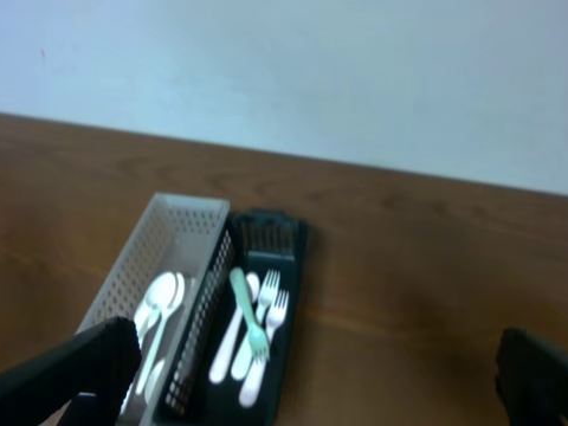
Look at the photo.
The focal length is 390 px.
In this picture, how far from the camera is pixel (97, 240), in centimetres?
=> approx. 68.2 centimetres
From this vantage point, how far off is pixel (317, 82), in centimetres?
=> approx. 64.5 centimetres
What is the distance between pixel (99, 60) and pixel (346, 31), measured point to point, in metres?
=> approx. 0.471 metres
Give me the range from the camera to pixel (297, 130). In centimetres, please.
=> approx. 73.9 centimetres
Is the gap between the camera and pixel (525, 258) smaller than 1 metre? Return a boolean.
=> true
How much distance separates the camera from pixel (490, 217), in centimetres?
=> approx. 65.7 centimetres
